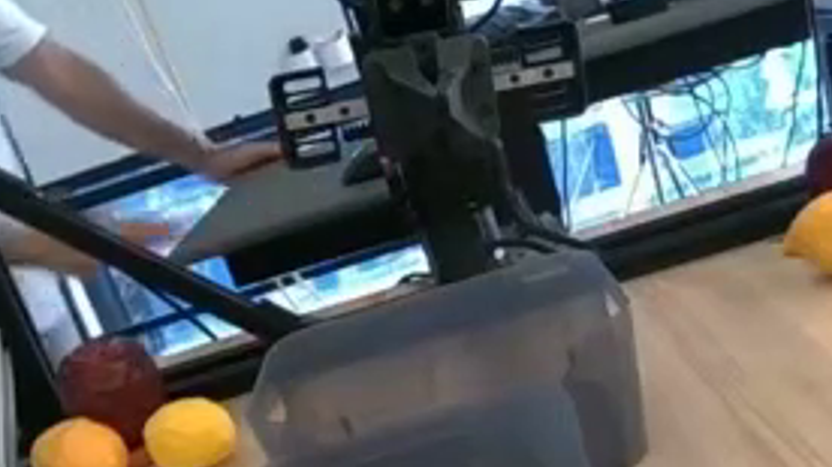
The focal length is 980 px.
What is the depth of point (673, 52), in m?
1.022
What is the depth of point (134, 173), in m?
3.239
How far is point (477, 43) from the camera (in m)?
0.546
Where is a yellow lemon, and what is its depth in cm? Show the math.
Pixel: (191, 429)
Endpoints: (146, 436), (233, 436)
Apparent size = 233 - 146 = 87 px
Actual size ≈ 5.7 cm
Distance = focal length · actual size / apparent size = 980 · 5.7 / 87 = 64.2 cm
